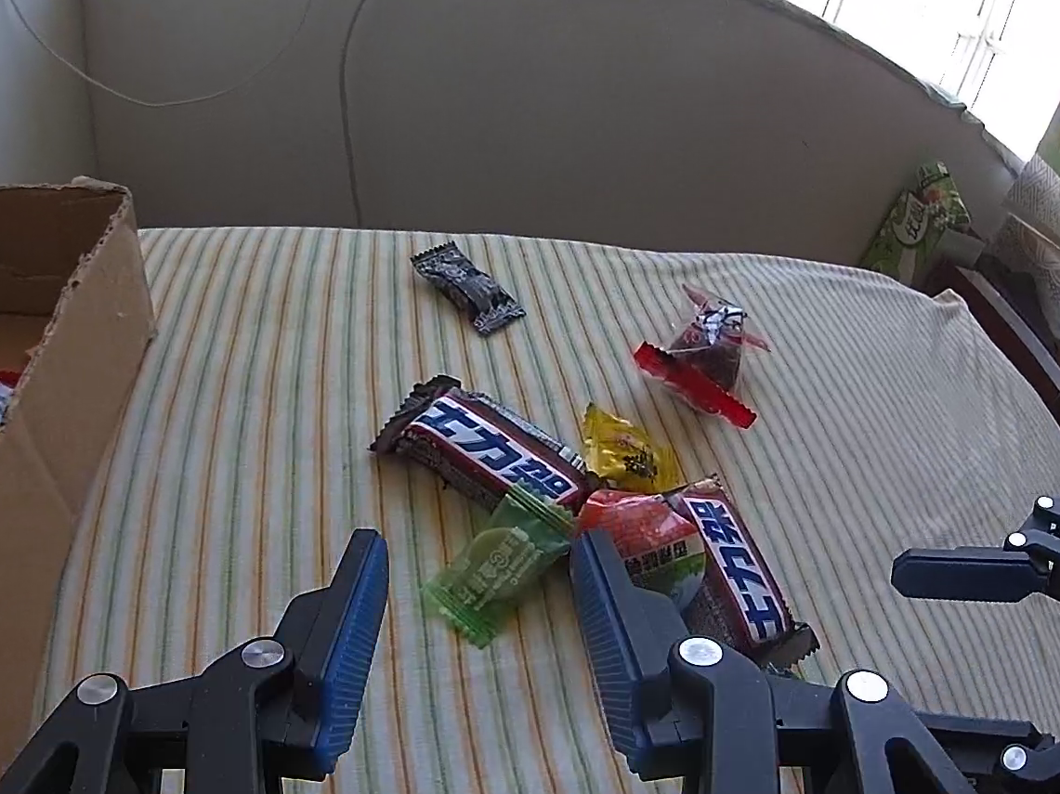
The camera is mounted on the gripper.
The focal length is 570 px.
Give a pixel on a cardboard box, and its distance along the optical axis in cm. column 27, row 431, 10.9 centimeters
i need the depth for the black packet seen at column 466, row 290 Around 24.5 centimeters.
Point to a green box, then give the depth in cm. column 914, row 216, 72.7 centimeters
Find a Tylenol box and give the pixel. This photo doesn't show any Tylenol box.
narrower than 5 centimeters, the pale green candy? Answer yes or no. yes
